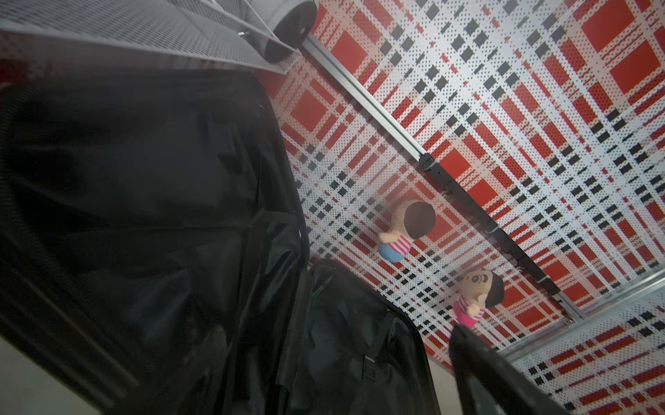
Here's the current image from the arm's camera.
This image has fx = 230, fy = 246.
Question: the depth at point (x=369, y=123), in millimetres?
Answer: 571

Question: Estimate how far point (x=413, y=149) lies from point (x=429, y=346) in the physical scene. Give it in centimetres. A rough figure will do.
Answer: 73

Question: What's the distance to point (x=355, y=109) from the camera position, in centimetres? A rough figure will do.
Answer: 56

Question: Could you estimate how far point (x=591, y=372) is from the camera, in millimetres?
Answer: 668

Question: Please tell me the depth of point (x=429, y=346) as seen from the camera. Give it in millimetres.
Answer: 890

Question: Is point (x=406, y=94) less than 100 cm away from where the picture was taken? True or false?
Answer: true

